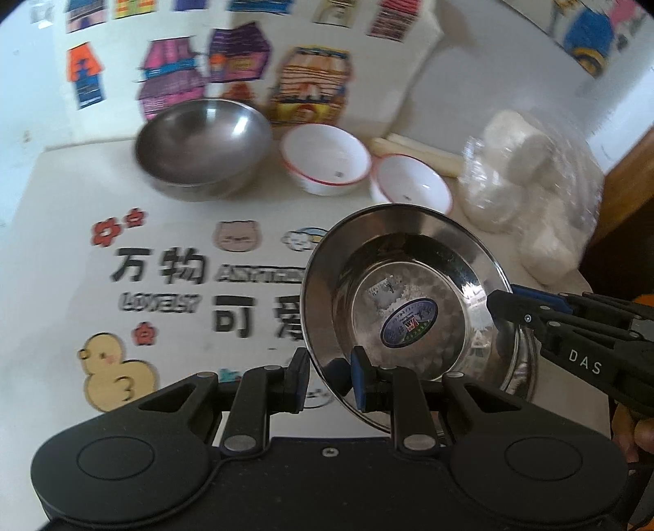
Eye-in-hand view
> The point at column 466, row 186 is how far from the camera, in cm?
31.5
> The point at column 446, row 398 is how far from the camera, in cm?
8.7
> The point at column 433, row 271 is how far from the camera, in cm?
21.1
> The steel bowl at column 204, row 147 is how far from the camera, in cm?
25.8
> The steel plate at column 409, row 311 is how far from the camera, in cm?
19.9
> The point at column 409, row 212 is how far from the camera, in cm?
20.6
